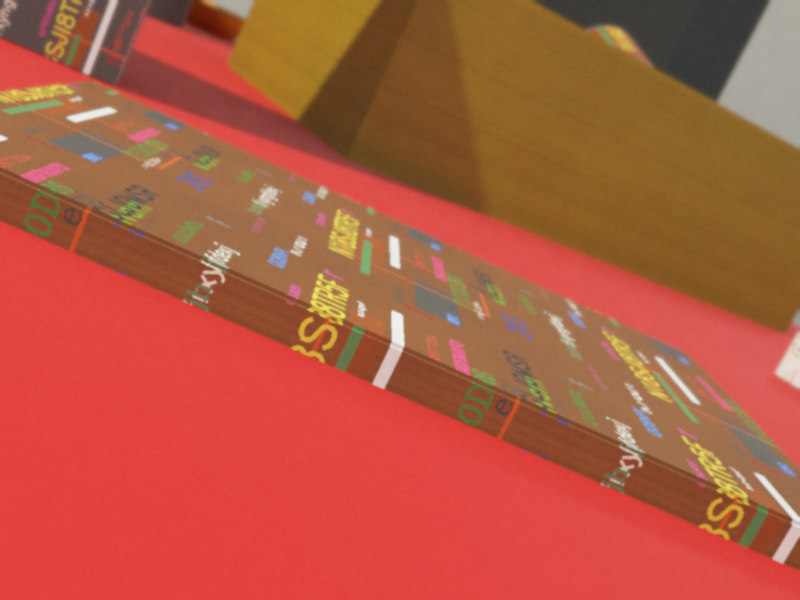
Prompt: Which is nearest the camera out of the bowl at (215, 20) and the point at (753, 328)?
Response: The point at (753, 328).

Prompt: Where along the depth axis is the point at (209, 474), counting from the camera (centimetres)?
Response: 15.0 centimetres.

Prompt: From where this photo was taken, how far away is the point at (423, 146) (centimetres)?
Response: 58.7 centimetres.

